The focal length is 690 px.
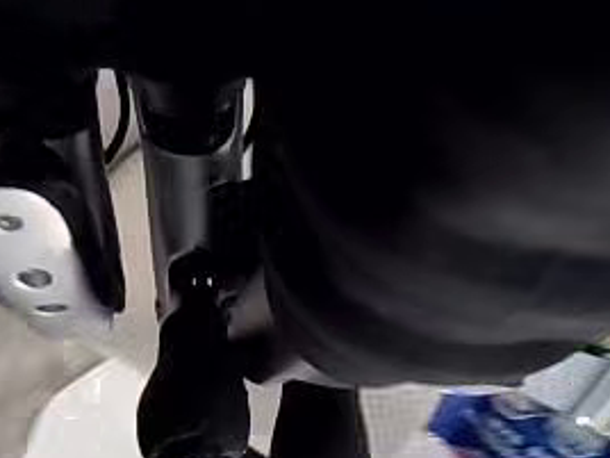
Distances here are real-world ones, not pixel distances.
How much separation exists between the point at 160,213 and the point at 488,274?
0.058 meters

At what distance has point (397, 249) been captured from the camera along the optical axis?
0.061 meters

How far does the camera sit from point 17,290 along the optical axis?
0.103 metres

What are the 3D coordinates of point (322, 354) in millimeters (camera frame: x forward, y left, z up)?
(80, -2, -15)

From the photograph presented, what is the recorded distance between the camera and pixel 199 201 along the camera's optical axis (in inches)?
4.03

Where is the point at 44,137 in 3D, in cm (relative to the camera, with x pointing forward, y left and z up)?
(8.6, 3.2, 1.1)

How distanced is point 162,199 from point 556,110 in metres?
0.065

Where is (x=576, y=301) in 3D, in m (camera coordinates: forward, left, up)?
(0.064, -0.025, -0.007)

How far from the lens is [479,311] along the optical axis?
0.065m

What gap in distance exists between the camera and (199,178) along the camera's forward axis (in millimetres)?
100

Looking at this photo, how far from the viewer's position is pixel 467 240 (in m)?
0.058

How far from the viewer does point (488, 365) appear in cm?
7.5

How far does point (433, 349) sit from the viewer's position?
7.3 centimetres

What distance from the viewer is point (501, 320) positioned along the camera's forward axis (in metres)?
0.066
